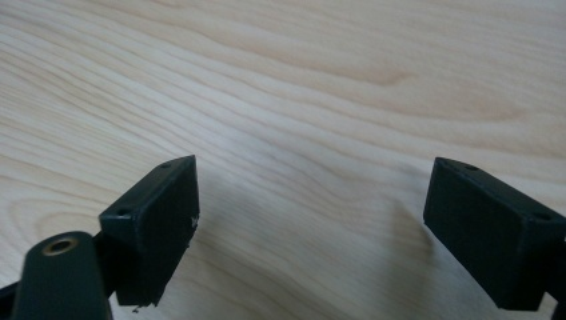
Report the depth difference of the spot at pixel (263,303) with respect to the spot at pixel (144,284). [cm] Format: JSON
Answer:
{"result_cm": 2.9}
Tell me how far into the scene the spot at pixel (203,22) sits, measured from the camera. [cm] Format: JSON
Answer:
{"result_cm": 16.2}
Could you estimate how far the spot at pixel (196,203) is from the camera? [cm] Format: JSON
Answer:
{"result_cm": 10.2}
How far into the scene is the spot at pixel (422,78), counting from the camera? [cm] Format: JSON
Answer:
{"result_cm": 14.0}
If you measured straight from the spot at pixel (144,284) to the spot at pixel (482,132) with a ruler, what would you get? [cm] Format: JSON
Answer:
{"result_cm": 13.8}
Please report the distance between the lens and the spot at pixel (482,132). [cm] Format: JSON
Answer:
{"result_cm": 12.5}
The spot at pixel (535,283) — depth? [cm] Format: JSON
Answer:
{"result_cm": 6.4}
